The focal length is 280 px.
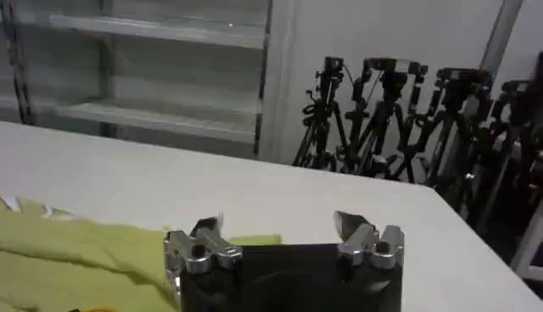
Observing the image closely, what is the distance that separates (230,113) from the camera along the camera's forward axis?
1424mm

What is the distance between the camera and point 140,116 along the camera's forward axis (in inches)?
47.54

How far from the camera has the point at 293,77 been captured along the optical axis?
1.543 meters

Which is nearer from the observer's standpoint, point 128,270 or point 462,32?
point 128,270

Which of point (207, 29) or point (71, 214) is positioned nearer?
point (71, 214)

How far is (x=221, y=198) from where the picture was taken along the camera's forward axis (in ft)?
1.614

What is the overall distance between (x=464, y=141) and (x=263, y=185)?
0.944 m

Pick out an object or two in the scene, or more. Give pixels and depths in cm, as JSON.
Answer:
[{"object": "bench", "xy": [255, 191], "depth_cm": 53.1}, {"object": "T-shirt", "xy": [77, 255], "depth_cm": 32.2}]

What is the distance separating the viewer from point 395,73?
1131 mm

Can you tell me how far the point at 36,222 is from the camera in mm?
372

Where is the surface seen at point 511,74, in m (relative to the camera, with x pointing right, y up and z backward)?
(1.230, 0.453, -1.447)

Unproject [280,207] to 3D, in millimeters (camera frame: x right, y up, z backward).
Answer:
(9, -79, -485)

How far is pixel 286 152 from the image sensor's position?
1.657m

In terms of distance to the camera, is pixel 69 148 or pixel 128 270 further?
pixel 69 148

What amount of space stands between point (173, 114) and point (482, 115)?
1264mm

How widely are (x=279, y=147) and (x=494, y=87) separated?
118.4 cm

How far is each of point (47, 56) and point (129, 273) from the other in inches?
51.14

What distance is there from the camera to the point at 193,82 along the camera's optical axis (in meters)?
1.466
